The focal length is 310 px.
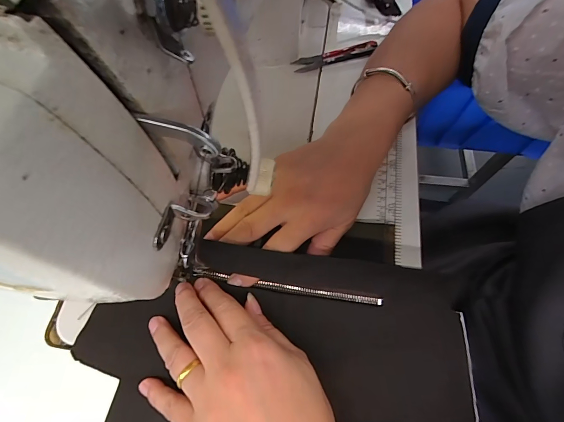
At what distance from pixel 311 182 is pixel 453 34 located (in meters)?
0.217

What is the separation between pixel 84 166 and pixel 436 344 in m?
0.261

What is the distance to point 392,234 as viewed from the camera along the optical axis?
0.282 m

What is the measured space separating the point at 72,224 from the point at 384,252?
0.246 metres

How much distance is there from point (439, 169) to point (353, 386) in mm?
951

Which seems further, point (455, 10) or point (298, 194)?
point (455, 10)

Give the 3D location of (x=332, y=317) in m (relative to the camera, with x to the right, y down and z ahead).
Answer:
(0.041, 0.086, 0.252)

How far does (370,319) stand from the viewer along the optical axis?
250mm

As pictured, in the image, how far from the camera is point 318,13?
16.75 inches

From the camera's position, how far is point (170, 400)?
21.0cm

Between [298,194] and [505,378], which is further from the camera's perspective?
[505,378]

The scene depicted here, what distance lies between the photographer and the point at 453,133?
615 mm

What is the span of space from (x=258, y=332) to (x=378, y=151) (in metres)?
0.177

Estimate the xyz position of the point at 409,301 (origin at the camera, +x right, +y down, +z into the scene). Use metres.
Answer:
(0.104, 0.074, 0.253)

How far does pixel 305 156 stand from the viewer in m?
0.265

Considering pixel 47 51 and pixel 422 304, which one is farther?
pixel 422 304

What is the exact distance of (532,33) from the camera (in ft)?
0.858

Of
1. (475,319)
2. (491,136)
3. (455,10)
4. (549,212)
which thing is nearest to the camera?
(549,212)

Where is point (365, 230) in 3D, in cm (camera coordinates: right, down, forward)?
(7.6, 1.8, 28.5)

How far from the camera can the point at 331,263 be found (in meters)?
0.251

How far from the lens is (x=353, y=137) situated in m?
0.262

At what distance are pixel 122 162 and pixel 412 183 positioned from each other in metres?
0.288

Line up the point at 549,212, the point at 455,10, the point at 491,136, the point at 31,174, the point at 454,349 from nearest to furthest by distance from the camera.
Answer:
the point at 31,174, the point at 454,349, the point at 549,212, the point at 455,10, the point at 491,136
